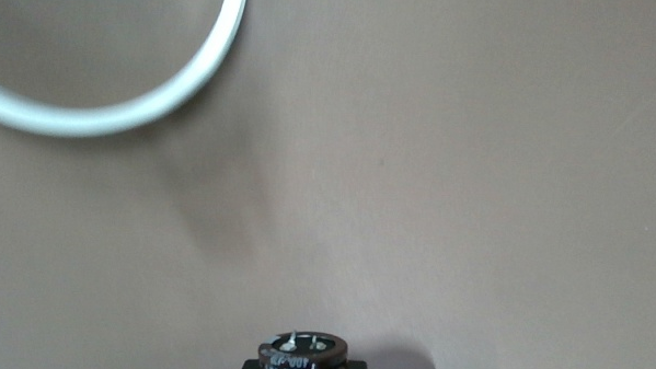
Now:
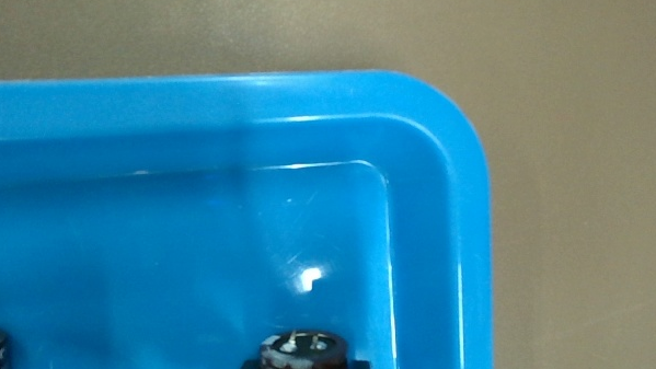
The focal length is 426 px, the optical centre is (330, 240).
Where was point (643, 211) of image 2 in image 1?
out of view
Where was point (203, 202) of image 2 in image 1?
out of view
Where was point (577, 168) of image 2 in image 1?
[525, 367]
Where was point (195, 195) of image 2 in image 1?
out of view
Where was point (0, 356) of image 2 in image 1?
out of view
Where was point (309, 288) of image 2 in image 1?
out of view
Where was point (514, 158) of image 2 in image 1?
out of view
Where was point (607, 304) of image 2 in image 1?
out of view
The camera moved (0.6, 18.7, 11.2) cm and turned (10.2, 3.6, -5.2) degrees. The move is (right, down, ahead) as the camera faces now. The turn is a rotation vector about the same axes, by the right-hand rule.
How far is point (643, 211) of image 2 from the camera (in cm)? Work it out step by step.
Match in image 1: out of view, so can't triangulate
Depth by eye ≈ 18.8 cm
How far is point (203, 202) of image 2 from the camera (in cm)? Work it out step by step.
Match in image 1: out of view, so can't triangulate
Depth by eye ≈ 14.3 cm
